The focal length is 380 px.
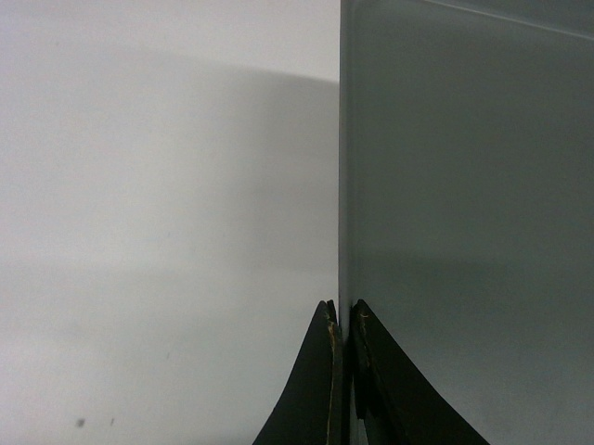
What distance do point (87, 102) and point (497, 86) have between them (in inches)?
9.09

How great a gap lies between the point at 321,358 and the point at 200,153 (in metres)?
0.186

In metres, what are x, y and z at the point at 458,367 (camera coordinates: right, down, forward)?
(0.044, 0.040, 0.108)

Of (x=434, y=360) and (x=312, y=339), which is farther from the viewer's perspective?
(x=434, y=360)

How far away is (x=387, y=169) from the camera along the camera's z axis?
0.132 metres

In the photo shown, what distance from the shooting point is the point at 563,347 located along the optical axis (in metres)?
0.120

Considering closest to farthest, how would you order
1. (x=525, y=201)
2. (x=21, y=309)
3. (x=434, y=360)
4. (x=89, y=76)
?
(x=434, y=360) → (x=525, y=201) → (x=21, y=309) → (x=89, y=76)

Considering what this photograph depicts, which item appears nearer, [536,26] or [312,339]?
[312,339]

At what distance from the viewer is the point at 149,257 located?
200mm

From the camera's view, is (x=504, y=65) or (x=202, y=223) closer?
(x=504, y=65)

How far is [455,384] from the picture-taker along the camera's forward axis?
106 millimetres

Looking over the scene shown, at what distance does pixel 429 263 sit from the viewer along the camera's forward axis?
0.116 m

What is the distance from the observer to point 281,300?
0.663ft

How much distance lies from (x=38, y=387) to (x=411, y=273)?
170 millimetres

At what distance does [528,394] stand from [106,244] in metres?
0.198

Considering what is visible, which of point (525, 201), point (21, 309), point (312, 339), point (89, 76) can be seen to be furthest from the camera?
point (89, 76)

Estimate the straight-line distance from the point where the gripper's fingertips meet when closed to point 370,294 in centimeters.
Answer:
1.9

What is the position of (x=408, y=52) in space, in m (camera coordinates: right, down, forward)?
(0.043, -0.074, 0.155)

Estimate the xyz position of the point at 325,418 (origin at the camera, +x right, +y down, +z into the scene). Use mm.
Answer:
(3, 32, 63)

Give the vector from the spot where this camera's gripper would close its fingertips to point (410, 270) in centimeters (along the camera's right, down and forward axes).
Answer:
(2.4, -1.0, 1.5)

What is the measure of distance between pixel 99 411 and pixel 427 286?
0.154 meters

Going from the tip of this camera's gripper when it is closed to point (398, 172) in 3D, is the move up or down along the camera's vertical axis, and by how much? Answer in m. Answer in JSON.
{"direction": "up", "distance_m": 0.043}

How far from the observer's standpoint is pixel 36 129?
221mm

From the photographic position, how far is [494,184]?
0.452 feet

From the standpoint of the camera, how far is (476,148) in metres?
0.142

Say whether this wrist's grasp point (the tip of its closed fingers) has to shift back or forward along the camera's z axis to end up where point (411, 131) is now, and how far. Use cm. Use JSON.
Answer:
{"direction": "forward", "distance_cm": 3.8}
